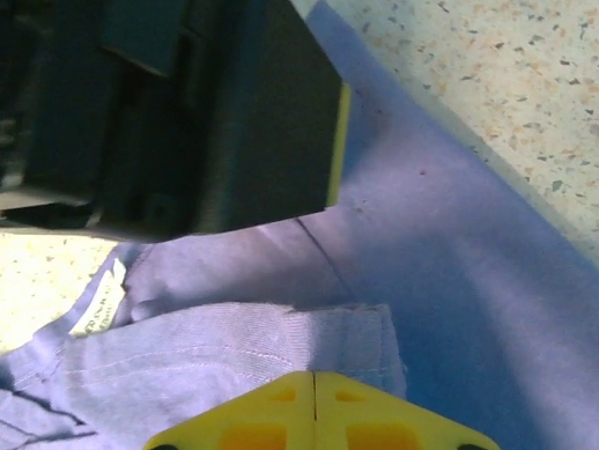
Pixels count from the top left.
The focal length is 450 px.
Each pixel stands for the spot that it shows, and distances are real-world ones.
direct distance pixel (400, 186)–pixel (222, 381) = 9cm.
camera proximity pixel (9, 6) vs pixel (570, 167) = Pixel (9, 6).
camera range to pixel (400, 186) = 15cm.
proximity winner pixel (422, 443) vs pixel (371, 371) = Pixel (422, 443).
